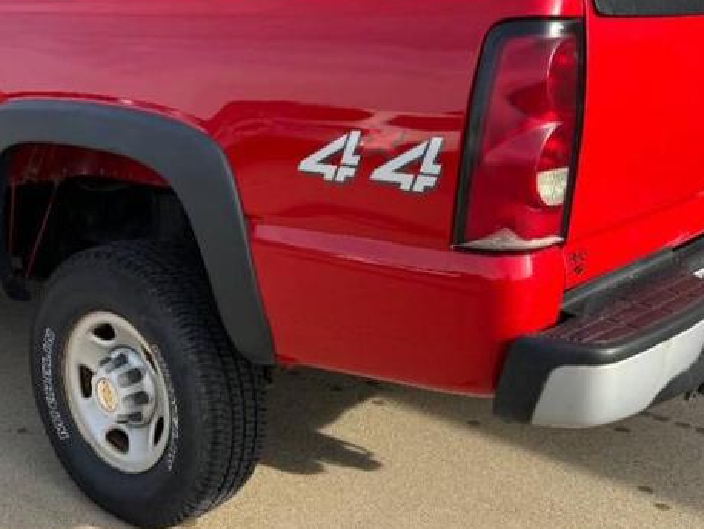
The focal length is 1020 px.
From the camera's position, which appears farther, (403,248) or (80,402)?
(80,402)

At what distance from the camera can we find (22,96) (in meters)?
2.79

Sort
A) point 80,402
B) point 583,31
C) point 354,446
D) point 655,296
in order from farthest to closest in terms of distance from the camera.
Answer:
point 354,446, point 80,402, point 655,296, point 583,31

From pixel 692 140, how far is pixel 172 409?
4.86 ft

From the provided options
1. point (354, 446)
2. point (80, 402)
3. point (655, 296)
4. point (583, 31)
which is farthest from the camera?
point (354, 446)

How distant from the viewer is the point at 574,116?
6.77 ft

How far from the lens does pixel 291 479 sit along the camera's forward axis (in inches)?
128

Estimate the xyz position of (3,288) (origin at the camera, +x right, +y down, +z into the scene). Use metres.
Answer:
(-1.12, 0.08, 3.18)

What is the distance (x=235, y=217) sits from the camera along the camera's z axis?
237cm

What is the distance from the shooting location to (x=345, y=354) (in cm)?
236

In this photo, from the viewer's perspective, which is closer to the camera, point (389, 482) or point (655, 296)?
point (655, 296)

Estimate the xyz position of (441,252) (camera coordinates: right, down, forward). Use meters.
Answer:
(0.18, -0.02, 2.12)

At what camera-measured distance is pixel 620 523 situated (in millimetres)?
3109

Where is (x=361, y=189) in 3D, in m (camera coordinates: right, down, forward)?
(0.02, -0.16, 2.18)

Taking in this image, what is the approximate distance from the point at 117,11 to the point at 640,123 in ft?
4.28

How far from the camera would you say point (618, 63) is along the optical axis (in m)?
2.18

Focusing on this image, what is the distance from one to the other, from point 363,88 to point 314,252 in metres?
0.39

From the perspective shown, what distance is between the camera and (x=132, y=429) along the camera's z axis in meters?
2.89

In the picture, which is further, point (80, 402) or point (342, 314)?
point (80, 402)

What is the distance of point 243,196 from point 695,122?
112cm

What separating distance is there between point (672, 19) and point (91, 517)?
2.07 meters

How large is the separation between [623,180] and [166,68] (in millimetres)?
1098

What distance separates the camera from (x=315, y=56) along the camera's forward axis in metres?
2.19
